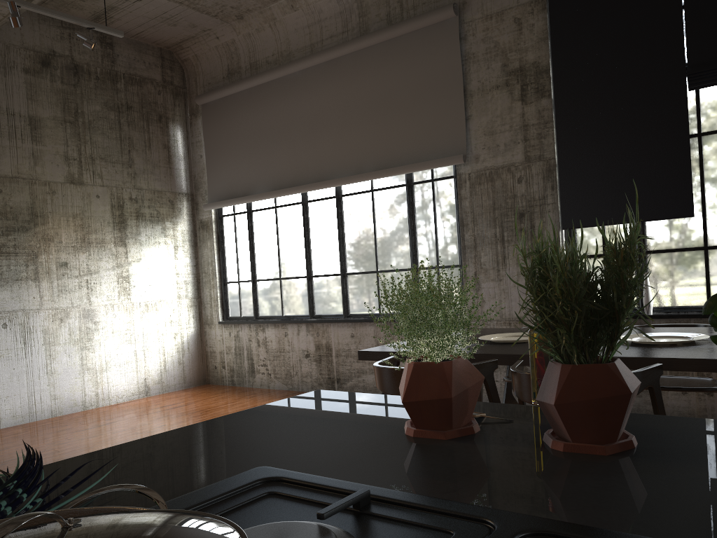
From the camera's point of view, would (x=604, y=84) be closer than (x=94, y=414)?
Yes

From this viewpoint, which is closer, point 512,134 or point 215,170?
point 512,134

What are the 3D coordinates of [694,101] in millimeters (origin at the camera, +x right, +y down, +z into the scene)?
(3082, -1719, 5685)

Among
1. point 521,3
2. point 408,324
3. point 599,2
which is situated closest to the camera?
point 408,324

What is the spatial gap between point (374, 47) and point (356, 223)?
218cm

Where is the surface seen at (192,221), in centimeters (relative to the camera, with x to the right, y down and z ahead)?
(-263, -108, 985)

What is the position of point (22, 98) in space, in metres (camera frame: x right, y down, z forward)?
(-4.23, -2.40, 7.83)

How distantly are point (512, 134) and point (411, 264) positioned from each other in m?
1.94

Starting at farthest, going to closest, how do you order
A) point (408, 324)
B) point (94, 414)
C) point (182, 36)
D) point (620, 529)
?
point (182, 36) → point (94, 414) → point (408, 324) → point (620, 529)

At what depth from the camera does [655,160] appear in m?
5.83

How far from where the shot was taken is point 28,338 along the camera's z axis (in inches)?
306

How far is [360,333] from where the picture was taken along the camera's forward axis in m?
8.02

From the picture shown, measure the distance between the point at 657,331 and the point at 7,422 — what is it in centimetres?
722

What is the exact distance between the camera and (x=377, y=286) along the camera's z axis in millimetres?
7953

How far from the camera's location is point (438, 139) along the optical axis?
7143 mm

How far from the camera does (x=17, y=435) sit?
23.1 feet

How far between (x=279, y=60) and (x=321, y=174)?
5.94ft

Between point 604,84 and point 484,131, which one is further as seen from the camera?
point 484,131

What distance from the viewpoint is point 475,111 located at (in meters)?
6.89

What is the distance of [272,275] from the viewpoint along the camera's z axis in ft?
29.8

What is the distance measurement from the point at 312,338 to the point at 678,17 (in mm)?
5547

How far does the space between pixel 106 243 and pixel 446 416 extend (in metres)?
8.56

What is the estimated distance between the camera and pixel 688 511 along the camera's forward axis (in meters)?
0.62
